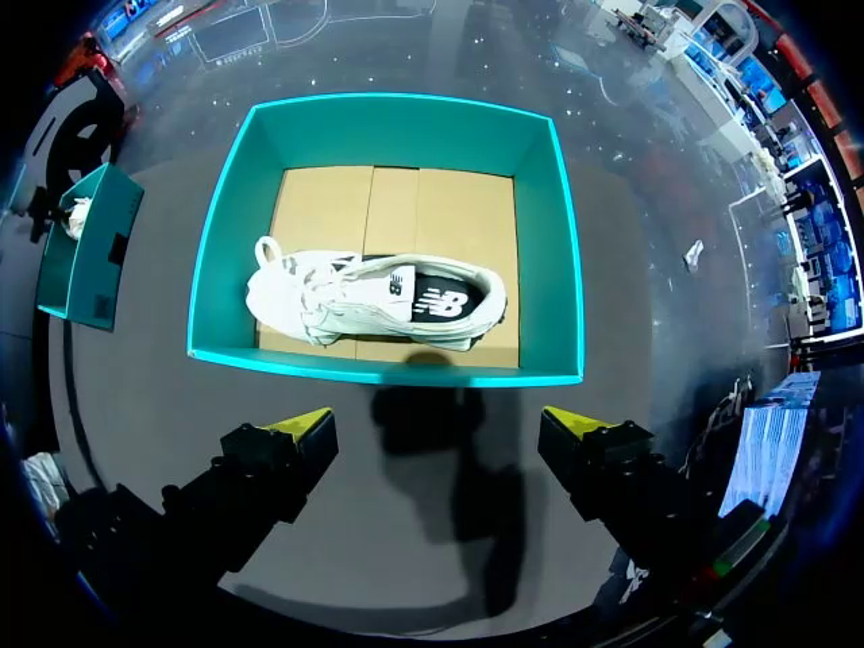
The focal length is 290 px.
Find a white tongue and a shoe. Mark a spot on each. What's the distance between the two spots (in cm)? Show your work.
White tongue: pixel (392, 290), depth ≈ 25.5 cm
Shoe: pixel (316, 296), depth ≈ 25.9 cm
Difference in the image plane ≈ 7.6 cm
Depth difference = 25.9 - 25.5 = 0.4 cm
Total distance = √(difference in the image plane² + depth difference²) = √(7.6² + 0.4²) = 7.6 cm
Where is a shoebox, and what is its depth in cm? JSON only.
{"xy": [370, 174], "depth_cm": 37.3}
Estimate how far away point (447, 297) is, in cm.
30.8
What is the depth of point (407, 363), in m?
0.345
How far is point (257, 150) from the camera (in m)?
0.264
